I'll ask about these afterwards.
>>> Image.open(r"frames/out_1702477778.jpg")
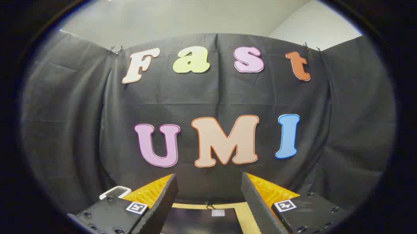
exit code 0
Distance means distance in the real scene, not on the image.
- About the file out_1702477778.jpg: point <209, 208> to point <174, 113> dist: 27 inches
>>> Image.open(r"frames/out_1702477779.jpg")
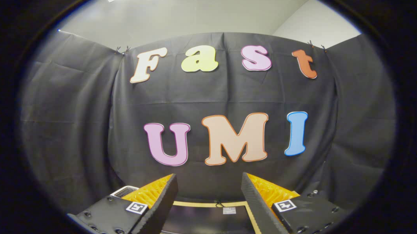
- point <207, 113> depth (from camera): 27 inches
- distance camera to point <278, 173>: 24 inches
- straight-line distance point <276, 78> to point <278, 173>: 26 inches
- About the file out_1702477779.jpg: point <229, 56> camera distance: 28 inches
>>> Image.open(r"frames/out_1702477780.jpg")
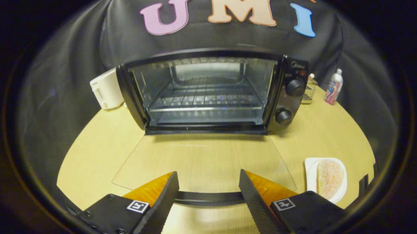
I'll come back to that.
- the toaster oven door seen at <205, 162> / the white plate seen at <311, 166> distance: 9 inches
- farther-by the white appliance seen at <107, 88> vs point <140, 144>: 3 inches
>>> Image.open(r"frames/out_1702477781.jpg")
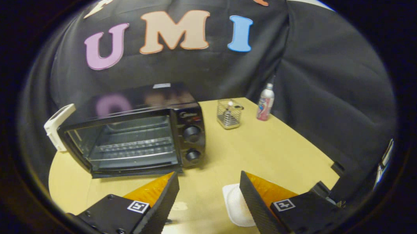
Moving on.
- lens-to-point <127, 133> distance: 14 inches
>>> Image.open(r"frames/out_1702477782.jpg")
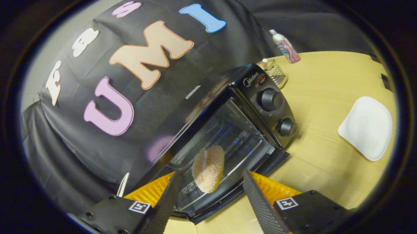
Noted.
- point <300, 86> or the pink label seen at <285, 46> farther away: the pink label seen at <285, 46>
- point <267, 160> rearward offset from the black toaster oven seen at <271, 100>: 2 inches
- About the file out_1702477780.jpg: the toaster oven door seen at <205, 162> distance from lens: 9 inches
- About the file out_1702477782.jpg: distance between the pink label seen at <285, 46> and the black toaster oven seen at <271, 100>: 17 inches
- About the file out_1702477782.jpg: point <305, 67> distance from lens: 14 inches
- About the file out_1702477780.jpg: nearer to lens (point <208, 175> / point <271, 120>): point <208, 175>
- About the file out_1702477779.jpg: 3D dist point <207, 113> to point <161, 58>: 23 inches
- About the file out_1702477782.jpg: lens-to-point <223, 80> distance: 7 inches
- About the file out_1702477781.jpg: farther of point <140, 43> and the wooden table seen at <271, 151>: point <140, 43>
